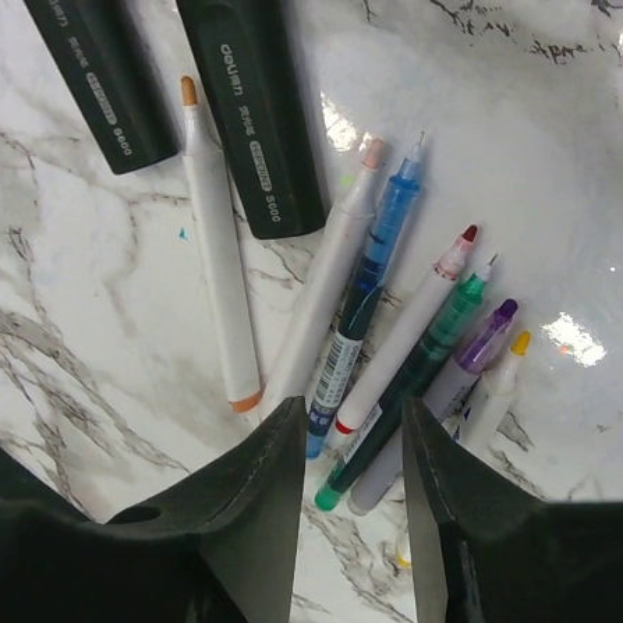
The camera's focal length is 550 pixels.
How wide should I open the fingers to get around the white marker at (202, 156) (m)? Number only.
0.012
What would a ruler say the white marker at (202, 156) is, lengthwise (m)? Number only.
0.110
